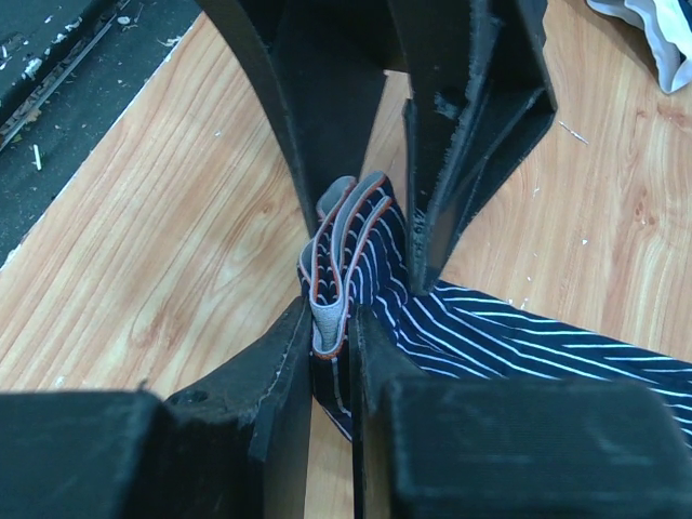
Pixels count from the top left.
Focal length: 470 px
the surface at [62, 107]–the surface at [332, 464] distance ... 0.200 metres
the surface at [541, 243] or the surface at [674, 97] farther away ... the surface at [674, 97]
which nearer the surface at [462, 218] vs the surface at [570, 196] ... the surface at [462, 218]
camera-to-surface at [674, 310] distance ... 0.266 metres
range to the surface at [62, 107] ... 0.214 metres
